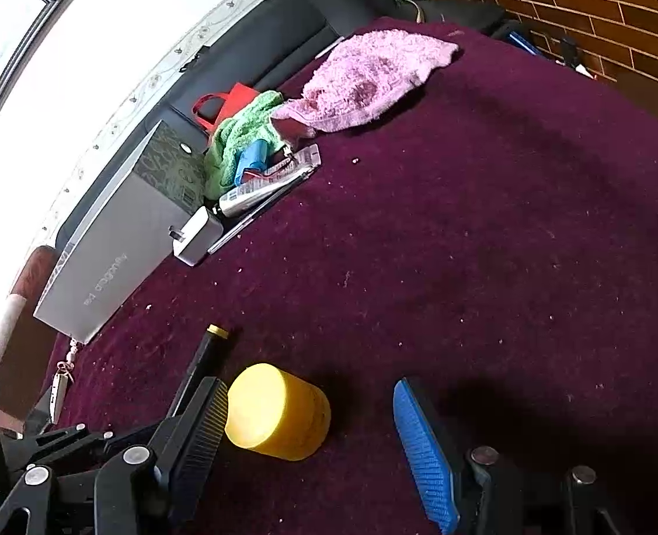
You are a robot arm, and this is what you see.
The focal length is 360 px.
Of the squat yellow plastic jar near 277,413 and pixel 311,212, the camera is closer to the squat yellow plastic jar near 277,413.
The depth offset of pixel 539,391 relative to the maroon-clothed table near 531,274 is -2.5 centimetres.
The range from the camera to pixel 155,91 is 125.1 centimetres.
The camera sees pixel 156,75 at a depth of 121.0 centimetres.
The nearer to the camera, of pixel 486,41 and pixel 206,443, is pixel 206,443.
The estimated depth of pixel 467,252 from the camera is 15.4 centimetres.
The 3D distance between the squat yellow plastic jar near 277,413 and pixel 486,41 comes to 29.8 centimetres.
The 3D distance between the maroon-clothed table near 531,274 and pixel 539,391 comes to 4.7 centimetres.
